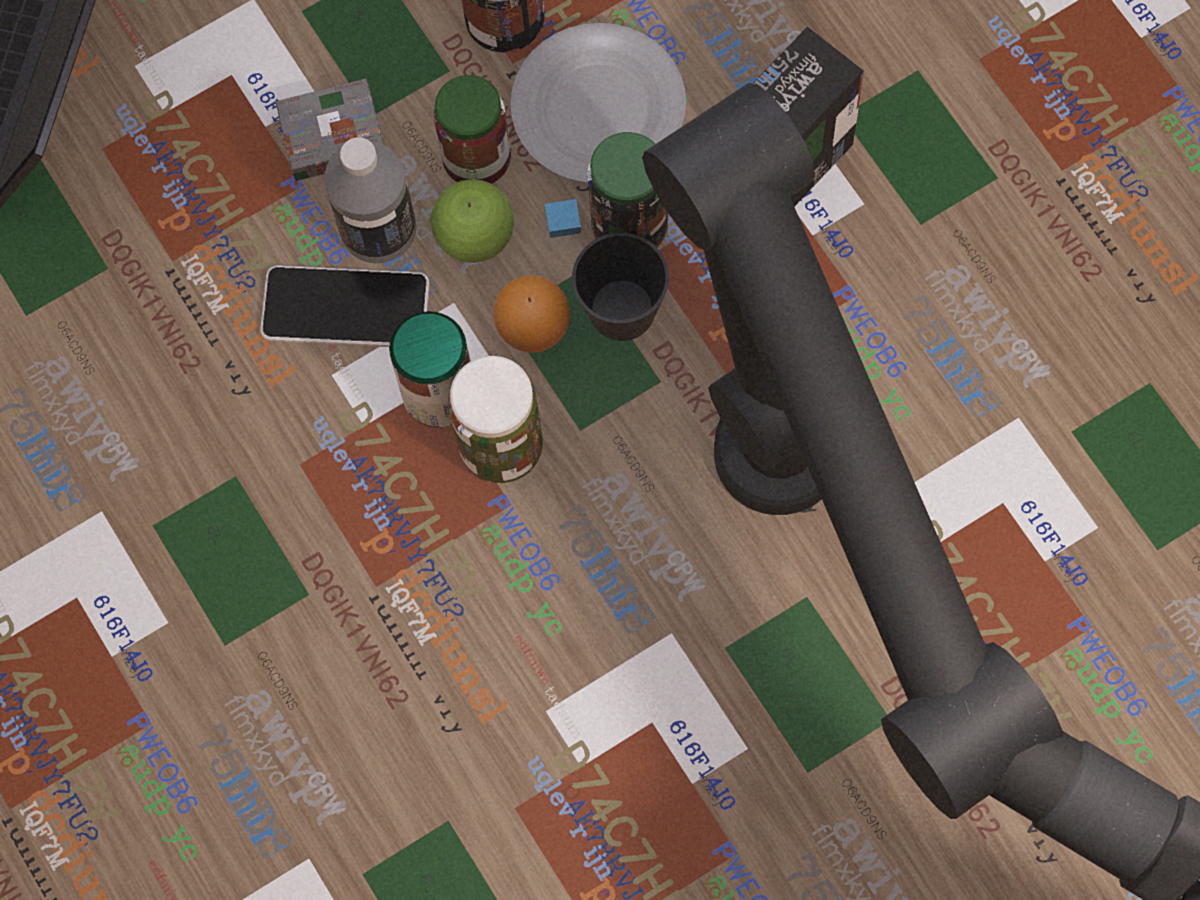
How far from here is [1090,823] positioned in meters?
1.844

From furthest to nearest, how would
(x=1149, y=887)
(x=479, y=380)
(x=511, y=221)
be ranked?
(x=511, y=221)
(x=479, y=380)
(x=1149, y=887)

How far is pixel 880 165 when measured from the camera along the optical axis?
244.8cm

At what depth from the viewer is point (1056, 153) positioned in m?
2.447

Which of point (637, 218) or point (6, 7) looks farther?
point (6, 7)

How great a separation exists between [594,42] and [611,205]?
23.1cm

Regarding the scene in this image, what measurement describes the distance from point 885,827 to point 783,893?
0.336 feet

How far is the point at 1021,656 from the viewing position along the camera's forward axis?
2303 mm

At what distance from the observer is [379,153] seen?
2318 mm

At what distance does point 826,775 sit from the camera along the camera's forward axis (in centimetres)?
227.5

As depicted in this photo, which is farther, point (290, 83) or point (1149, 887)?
point (290, 83)

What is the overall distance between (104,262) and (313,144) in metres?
0.217

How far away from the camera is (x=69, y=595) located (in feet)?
7.688

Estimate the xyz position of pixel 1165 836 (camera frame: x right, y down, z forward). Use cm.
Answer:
(38.7, 26.4, 184.6)

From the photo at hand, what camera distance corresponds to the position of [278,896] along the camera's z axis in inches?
88.84

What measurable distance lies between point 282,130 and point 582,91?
0.906 feet

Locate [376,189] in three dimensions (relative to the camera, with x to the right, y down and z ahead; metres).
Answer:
(-0.192, -0.223, 2.313)
